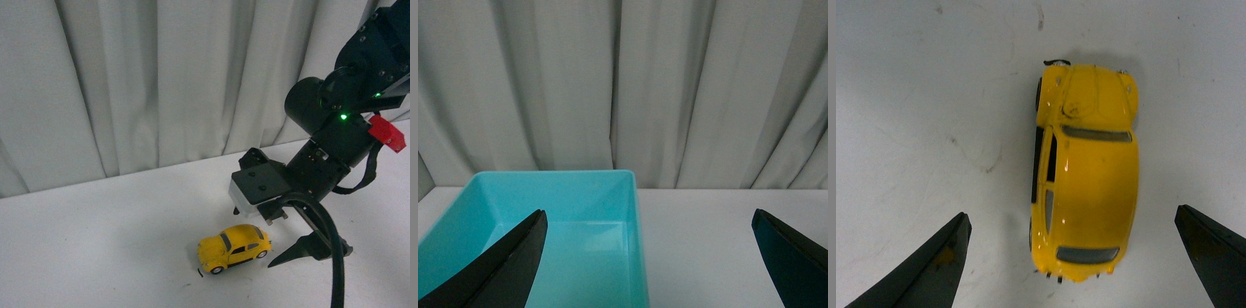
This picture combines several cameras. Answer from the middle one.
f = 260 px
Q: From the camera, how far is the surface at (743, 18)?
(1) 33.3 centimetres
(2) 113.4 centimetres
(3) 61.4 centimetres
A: 1
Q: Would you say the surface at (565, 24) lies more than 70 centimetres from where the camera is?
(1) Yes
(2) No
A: 2
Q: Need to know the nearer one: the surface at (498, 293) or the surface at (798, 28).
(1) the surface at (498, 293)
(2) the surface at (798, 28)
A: 1
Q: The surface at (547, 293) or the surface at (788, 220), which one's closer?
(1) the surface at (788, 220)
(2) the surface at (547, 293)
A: 2
